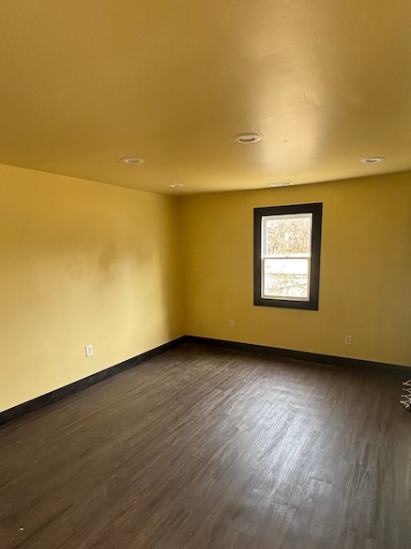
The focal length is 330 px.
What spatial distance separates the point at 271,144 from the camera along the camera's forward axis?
2500 millimetres

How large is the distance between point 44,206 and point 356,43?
3.12 meters

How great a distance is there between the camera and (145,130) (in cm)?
221

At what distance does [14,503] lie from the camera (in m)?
2.10

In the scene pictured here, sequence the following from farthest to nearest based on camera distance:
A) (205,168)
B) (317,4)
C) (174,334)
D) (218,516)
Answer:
(174,334), (205,168), (218,516), (317,4)

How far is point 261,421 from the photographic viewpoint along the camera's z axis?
9.51 ft

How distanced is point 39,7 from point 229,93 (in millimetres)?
839

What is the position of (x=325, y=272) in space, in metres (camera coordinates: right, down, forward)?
(1.58, -0.01, 4.18)

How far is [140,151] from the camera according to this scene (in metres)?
2.70

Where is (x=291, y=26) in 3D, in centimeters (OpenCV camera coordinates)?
(30, -85, 119)

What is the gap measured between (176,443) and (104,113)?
2414 mm

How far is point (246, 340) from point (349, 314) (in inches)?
62.6

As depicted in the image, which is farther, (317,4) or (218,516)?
(218,516)

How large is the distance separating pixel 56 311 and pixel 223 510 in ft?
8.57

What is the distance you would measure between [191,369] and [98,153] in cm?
279

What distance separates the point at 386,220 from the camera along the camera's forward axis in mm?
3748

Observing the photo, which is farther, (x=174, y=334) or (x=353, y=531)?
(x=174, y=334)

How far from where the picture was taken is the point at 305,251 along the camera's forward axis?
4.38m

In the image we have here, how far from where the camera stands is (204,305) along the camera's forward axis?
5.31 metres

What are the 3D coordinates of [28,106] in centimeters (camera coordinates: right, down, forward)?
(-91, -86, 186)

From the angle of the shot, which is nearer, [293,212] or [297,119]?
[297,119]

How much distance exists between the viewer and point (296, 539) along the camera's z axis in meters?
1.66

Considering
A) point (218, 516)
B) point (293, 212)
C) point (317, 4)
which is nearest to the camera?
point (317, 4)
